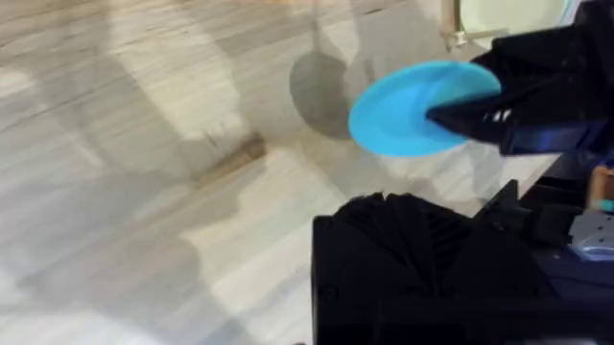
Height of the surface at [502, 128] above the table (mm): 171
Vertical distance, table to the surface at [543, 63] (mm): 178
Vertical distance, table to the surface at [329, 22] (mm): 0
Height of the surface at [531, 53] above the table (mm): 169
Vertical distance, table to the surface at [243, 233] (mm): 0
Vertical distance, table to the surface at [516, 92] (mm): 174
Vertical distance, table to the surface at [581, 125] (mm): 209
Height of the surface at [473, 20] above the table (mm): 23
